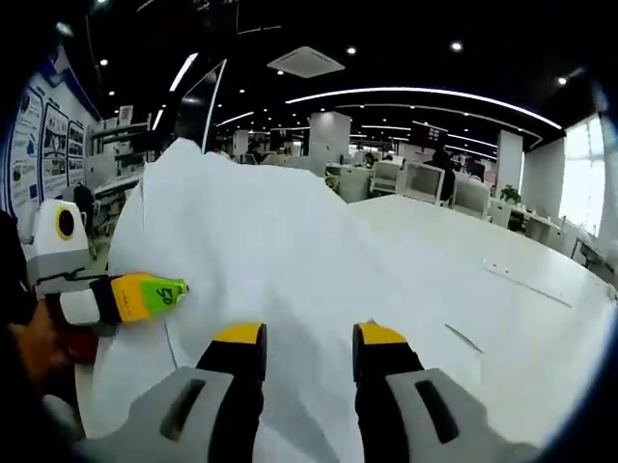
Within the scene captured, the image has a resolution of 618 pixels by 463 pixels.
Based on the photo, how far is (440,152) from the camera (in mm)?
1941

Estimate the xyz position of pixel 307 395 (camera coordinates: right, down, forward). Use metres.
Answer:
(-0.001, 0.116, 0.111)

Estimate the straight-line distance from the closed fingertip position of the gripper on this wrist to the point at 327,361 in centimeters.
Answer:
5.0

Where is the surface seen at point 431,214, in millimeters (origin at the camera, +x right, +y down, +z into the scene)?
(439, -70, 637)

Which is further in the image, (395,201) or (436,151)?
(436,151)

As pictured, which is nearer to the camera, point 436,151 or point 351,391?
point 351,391

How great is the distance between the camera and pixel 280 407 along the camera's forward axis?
0.100m

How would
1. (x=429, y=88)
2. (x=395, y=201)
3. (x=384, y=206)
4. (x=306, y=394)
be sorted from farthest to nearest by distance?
1. (x=429, y=88)
2. (x=395, y=201)
3. (x=384, y=206)
4. (x=306, y=394)

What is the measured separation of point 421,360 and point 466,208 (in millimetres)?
2342

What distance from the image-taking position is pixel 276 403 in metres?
0.103

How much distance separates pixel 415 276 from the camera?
0.267 m

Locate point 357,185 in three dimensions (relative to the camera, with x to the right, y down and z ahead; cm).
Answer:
(87.3, -87.3, 352.7)

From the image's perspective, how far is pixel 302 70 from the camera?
259.2 cm

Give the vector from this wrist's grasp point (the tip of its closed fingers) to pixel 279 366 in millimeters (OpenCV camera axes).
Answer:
(-35, 49, 6)

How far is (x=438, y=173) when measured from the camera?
1.691m

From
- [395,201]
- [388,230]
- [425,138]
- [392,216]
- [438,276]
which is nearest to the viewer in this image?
[438,276]

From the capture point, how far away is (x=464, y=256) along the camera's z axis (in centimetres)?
33.4

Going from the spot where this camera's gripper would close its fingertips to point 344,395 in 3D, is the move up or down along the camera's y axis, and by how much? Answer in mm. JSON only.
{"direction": "down", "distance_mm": 61}

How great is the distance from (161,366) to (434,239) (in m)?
0.523

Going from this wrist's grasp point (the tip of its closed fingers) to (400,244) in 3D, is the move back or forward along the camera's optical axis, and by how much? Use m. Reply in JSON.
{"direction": "forward", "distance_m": 0.246}

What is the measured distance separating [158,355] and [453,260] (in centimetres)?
45.4

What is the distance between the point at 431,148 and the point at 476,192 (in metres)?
1.065

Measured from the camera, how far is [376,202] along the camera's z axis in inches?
29.19

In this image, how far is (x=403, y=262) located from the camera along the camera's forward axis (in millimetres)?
306

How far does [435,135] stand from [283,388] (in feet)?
10.294

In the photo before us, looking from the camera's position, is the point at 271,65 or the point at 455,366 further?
the point at 271,65

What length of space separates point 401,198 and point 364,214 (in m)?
0.454
